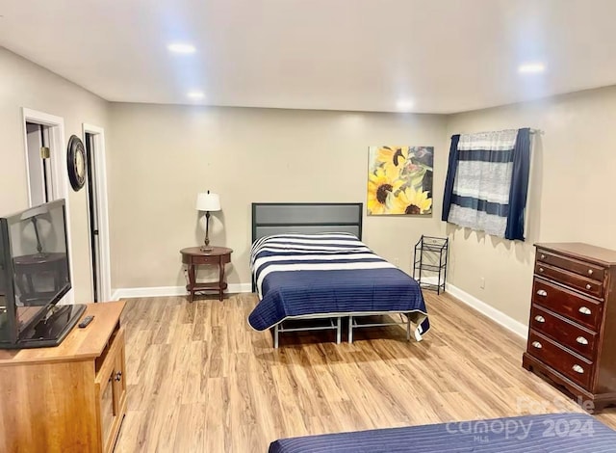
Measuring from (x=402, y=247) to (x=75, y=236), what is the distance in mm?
4083

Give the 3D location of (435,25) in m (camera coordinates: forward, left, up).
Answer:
(2.04, -0.60, 0.94)

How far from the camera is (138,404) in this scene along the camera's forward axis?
306 centimetres

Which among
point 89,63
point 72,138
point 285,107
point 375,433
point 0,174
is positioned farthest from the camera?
point 285,107

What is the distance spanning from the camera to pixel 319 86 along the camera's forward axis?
3.78 metres

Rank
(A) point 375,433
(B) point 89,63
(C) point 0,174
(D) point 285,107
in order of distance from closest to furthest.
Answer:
1. (A) point 375,433
2. (C) point 0,174
3. (B) point 89,63
4. (D) point 285,107

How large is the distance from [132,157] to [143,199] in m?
0.52

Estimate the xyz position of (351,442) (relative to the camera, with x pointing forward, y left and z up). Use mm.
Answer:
(1743, -175, -866)

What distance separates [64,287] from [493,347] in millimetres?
3651

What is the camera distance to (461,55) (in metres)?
2.60

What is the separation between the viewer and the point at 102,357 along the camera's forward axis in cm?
244

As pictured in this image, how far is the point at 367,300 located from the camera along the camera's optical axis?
3.96 m

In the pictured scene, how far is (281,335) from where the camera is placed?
172 inches

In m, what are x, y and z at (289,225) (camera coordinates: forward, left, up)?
(5.75, 0.25, 0.02)

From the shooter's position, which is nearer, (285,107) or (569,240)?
(569,240)

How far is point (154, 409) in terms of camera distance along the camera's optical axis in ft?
9.85

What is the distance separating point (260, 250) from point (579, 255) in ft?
10.3

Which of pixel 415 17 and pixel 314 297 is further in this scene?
pixel 314 297

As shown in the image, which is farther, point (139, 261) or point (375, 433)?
point (139, 261)

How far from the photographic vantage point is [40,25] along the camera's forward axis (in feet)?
7.14

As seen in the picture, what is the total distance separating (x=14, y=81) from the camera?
2.73 meters

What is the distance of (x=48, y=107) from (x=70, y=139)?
491 mm

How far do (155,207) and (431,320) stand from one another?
358 centimetres
